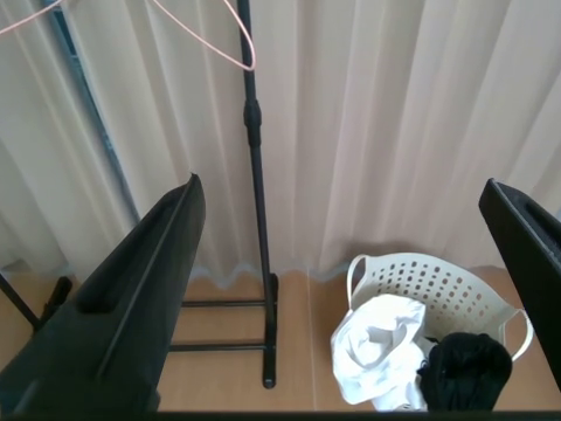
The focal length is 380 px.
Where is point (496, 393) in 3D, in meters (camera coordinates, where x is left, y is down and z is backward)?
(-0.472, 0.401, -0.789)

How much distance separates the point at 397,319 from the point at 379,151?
0.460 m

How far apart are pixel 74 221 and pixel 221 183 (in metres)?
0.485

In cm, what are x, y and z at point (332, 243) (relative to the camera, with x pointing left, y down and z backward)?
(-18.6, 11.7, -133.4)

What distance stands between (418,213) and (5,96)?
46.21 inches

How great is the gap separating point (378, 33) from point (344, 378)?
0.800m

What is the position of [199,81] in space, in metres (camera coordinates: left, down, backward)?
(0.194, -0.313, -0.947)

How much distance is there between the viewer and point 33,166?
108.9cm

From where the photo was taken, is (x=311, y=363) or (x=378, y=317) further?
(x=311, y=363)

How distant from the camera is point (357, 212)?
1.257 metres

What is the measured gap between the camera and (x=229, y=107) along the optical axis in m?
1.002

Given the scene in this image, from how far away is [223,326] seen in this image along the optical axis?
1.330 m

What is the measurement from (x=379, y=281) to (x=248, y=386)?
20.27 inches

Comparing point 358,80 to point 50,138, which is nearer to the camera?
point 358,80

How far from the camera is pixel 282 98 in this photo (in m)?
0.968

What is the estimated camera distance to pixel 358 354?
35.80 inches

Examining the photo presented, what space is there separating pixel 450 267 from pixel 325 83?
0.645 metres

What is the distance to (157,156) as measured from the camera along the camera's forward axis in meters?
1.090

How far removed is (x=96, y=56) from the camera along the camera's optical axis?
34.04 inches

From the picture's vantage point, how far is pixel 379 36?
0.832 m

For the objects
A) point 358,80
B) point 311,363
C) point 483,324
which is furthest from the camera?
point 311,363

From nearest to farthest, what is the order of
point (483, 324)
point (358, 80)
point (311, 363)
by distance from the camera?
point (358, 80) → point (483, 324) → point (311, 363)
